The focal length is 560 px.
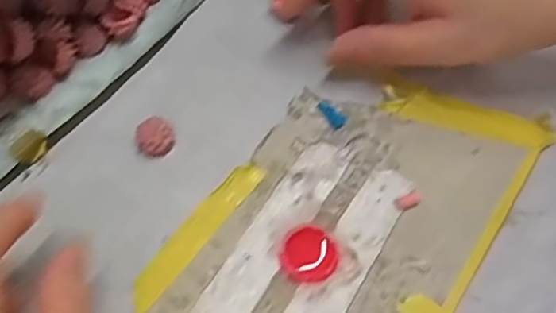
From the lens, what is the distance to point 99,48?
298mm

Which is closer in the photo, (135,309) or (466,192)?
(135,309)

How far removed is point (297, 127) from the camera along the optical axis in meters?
0.299

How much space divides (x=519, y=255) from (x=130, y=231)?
190mm

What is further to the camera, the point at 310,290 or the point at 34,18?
the point at 34,18

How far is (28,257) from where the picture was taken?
10.02 inches

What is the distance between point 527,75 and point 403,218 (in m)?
0.119

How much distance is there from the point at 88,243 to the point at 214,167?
0.234 ft

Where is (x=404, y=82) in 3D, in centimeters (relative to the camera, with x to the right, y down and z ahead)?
(7.1, -4.2, 31.3)

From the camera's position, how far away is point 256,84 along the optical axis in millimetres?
317

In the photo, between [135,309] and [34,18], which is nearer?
[135,309]

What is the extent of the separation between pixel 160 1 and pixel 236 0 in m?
0.047

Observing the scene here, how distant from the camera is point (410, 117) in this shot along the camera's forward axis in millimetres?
307

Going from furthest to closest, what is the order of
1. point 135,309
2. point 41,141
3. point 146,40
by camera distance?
point 146,40 > point 41,141 > point 135,309

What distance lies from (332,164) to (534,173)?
0.108 metres

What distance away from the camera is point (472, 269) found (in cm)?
26.9

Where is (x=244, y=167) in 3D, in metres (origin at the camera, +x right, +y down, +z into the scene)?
(-0.017, 0.005, 0.283)

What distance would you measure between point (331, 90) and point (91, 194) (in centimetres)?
13.9

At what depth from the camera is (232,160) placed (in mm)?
291

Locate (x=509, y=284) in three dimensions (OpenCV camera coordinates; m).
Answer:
(0.110, 0.061, 0.266)

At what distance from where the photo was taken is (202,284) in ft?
0.852

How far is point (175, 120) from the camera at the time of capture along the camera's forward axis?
301mm

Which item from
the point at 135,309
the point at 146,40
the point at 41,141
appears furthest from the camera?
the point at 146,40
